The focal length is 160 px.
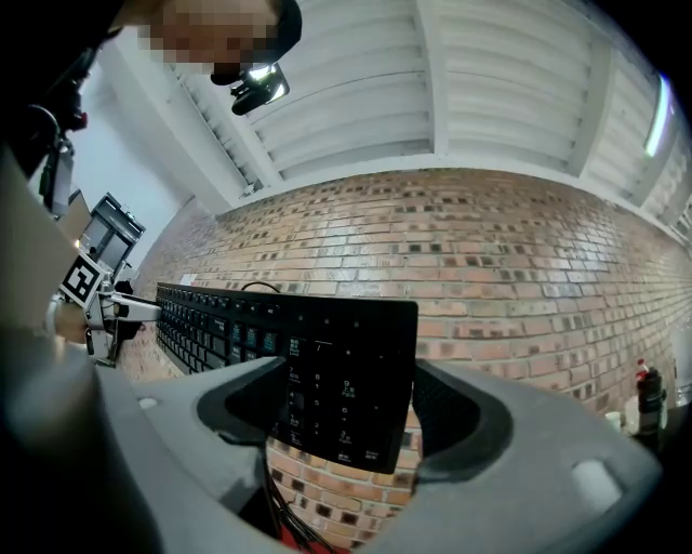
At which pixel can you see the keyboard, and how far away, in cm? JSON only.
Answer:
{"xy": [346, 379], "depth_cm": 8.9}

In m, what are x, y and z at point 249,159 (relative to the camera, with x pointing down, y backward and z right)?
(-1.115, -1.176, -0.909)

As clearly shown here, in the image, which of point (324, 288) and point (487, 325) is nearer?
point (487, 325)

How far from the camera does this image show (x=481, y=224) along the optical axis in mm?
554

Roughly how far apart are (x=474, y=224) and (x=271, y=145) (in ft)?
5.78

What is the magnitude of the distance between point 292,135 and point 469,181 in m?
1.45

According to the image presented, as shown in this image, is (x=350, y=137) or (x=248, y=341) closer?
(x=248, y=341)

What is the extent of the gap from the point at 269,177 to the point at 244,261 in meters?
1.06

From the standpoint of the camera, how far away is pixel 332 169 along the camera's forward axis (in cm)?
117.8

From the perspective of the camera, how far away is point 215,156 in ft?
3.69

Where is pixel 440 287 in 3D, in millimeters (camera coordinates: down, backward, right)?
(23, -483, 299)

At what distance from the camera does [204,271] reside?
961 millimetres

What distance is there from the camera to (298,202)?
101.6cm

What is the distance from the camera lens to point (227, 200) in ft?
4.49

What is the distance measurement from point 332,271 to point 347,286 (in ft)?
0.32

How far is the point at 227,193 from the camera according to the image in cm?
135.4

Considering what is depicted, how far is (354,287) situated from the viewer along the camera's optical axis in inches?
22.50

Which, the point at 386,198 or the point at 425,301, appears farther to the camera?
the point at 386,198
